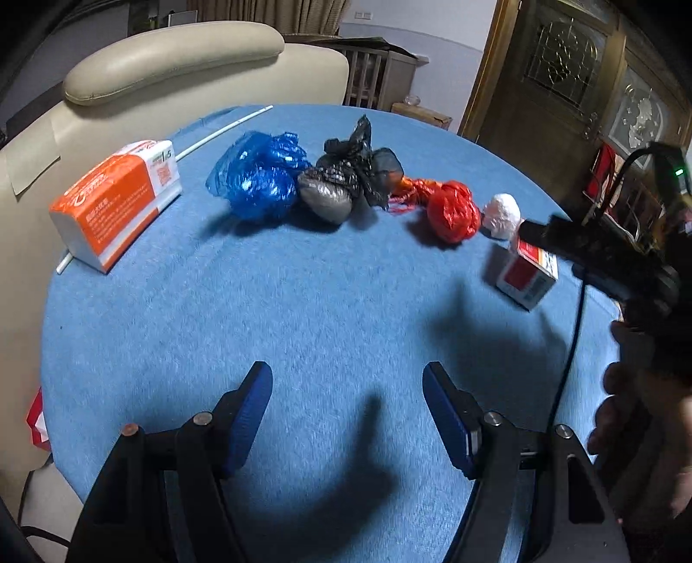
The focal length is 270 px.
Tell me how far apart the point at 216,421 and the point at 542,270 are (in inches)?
10.13

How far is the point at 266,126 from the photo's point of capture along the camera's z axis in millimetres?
424

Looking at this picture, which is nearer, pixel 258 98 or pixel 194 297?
pixel 194 297

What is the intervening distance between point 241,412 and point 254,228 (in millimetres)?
197

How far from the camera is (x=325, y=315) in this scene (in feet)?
0.630

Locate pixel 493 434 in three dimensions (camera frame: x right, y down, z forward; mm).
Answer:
(46, 41, 65)

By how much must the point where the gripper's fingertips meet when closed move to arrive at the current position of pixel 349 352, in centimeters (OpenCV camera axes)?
(0.4, 0.0, 4.7)

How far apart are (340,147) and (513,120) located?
98.84 inches

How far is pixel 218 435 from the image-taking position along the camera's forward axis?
6.8cm

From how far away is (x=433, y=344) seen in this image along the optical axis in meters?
0.188

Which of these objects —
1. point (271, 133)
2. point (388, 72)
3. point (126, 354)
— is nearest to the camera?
point (126, 354)

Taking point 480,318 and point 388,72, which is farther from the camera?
point 388,72

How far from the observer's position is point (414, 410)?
0.158m

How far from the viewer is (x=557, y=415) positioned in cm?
15.9

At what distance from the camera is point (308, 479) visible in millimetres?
127

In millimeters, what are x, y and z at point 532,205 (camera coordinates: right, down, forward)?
(356, -179, 390)

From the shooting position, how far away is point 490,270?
0.813 feet

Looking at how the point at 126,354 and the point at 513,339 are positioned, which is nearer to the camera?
the point at 126,354

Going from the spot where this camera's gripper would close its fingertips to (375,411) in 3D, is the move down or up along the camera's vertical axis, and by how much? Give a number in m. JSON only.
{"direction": "down", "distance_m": 0.034}

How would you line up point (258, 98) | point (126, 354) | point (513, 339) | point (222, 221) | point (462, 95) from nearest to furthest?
point (126, 354)
point (513, 339)
point (222, 221)
point (258, 98)
point (462, 95)

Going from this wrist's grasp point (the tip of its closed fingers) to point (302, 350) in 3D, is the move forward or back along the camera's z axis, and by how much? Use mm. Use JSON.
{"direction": "forward", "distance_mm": 44}

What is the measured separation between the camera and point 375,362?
0.574ft

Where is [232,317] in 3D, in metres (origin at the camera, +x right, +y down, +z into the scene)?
(-0.080, 0.012, 0.181)

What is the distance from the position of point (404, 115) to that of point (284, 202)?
2.223 meters

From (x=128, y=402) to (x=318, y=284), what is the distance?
6.81 inches

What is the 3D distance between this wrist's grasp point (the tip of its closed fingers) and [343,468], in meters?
0.063

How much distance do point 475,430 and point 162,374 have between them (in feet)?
0.602
